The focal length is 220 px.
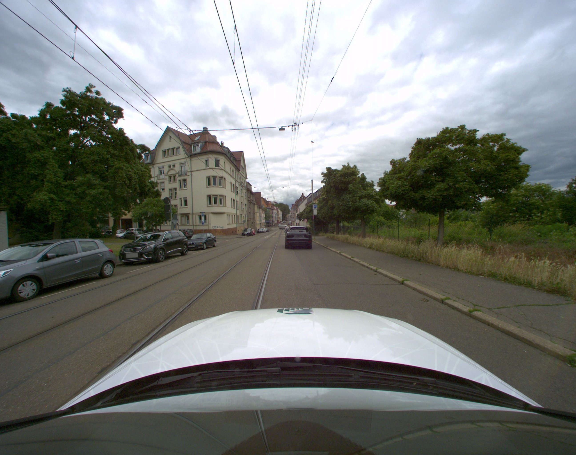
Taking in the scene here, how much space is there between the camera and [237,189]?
50.3 metres

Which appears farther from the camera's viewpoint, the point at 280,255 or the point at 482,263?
the point at 280,255

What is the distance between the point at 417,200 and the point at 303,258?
5.47 m

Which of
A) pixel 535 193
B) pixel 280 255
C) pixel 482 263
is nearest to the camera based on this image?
pixel 482 263

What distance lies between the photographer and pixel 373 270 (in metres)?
7.75

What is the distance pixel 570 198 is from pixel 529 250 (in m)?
7.82

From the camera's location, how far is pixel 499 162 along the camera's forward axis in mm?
7152

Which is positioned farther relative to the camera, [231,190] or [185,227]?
[231,190]

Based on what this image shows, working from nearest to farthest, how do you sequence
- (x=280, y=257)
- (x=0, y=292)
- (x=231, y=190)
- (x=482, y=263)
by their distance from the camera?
(x=0, y=292) < (x=482, y=263) < (x=280, y=257) < (x=231, y=190)

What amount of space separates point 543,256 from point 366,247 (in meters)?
9.15

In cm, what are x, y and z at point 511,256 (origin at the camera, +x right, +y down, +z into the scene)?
(635, 86, 624)

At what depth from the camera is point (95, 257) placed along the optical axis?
287 inches

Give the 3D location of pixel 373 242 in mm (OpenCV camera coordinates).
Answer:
(5152, 1007, 13680)

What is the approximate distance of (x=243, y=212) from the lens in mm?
53761

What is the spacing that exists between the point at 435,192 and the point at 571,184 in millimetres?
8976

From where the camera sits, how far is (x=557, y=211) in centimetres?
1110

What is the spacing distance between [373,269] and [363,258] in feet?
7.33

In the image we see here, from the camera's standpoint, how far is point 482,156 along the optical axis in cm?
691

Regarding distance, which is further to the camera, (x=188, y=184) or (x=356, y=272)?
(x=188, y=184)

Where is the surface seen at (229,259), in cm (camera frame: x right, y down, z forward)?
(-307, 162, 1057)

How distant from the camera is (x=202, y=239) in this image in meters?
18.0

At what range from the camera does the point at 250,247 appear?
1680 cm

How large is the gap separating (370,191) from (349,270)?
971 cm
